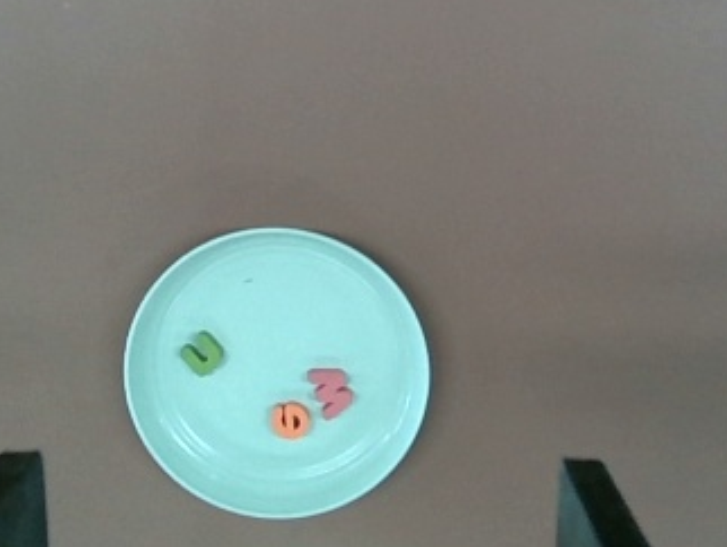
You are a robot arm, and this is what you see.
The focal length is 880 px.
Prompt: Side of the blue plate @ (294, 304) with respect to the end effector: left or right?
A: left
B: right
Response: A

Prompt: 20 inches forward along the gripper axis — would that still leave it short of the blue plate @ (294, 304)?
A: No
B: Yes
Response: A

